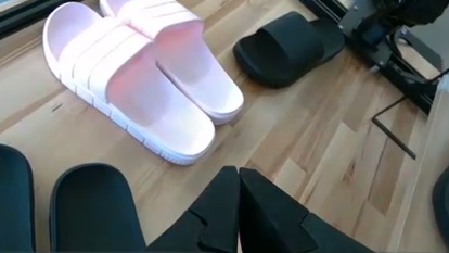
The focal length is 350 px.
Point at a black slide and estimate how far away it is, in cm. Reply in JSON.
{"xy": [294, 43], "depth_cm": 54.9}
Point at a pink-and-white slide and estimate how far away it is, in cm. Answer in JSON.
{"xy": [99, 54], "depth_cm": 38.9}
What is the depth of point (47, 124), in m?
0.380
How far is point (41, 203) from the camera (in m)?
0.340
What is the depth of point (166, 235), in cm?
6.4
